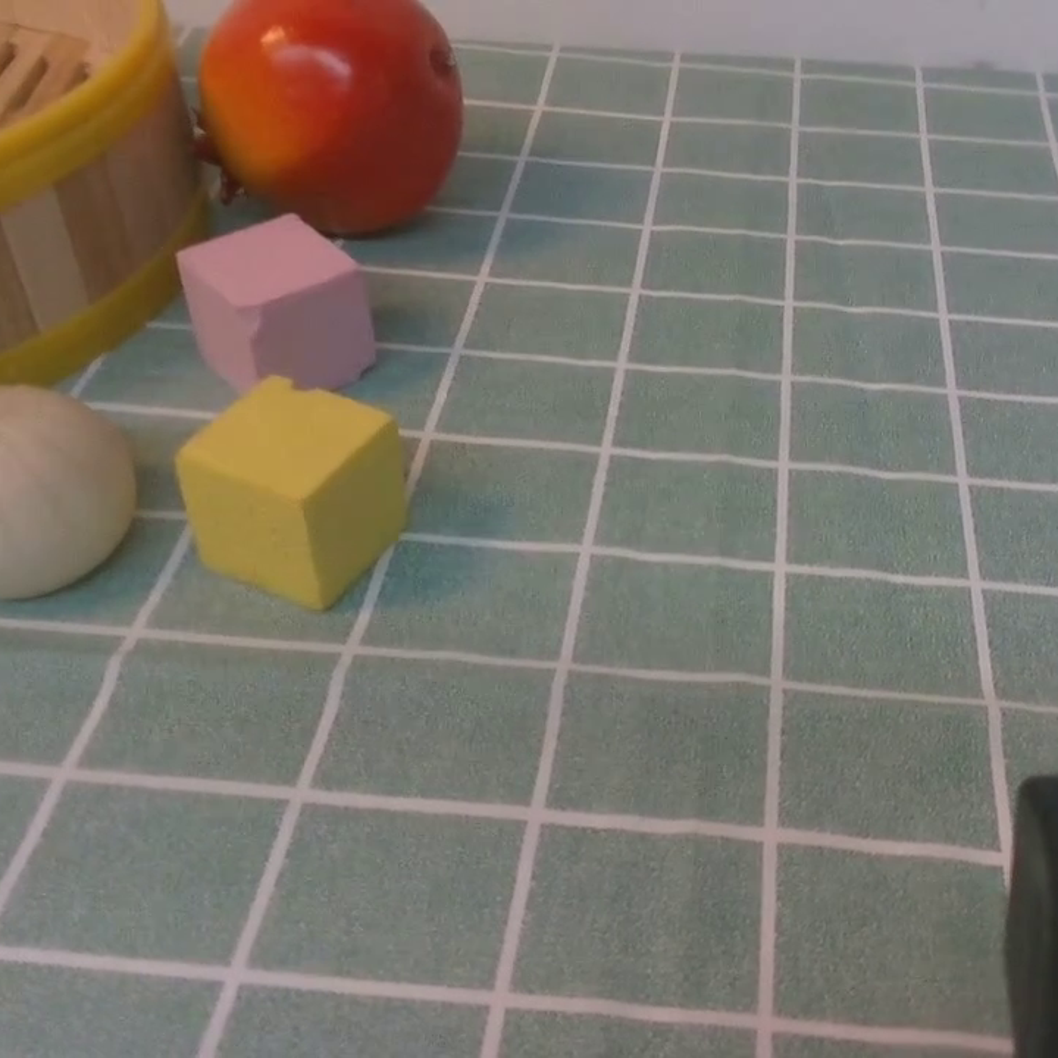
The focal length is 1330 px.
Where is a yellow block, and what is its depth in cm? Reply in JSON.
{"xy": [287, 468], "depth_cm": 29.1}
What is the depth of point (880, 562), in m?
0.330
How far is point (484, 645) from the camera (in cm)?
30.4
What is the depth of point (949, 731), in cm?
29.2
